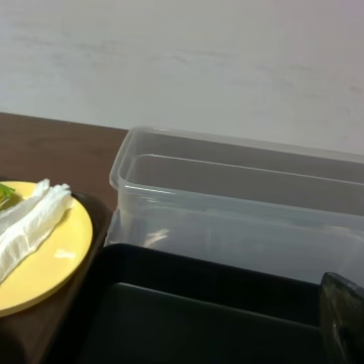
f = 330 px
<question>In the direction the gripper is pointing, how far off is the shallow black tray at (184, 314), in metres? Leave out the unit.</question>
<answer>0.141</answer>
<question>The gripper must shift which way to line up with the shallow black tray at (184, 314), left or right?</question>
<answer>right</answer>
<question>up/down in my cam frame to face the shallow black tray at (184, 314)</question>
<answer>down</answer>
